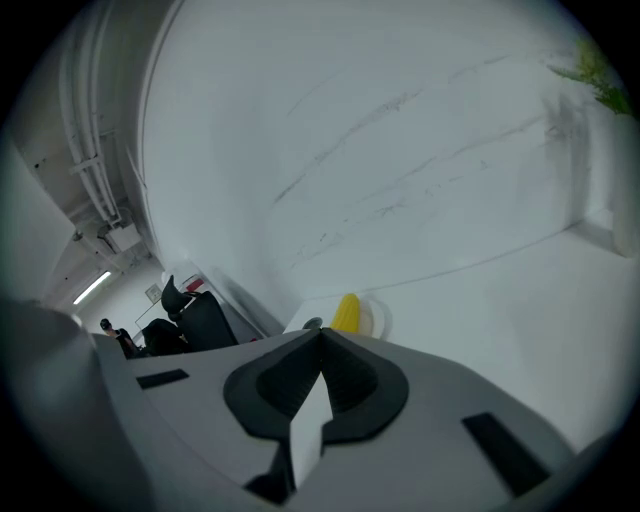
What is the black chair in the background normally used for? Sitting on
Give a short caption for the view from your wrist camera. Gripper facing a white marbled wall
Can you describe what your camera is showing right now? A fisheye view past a grey and black gripper shows a yellow corn cob on a white surface by a marbled wall, with a green plant on the right and an office area with a black chair and a person on the left.
Depth-wise, how much farther is the surface at 264,273 than the corn @ 346,313? 26.7 centimetres
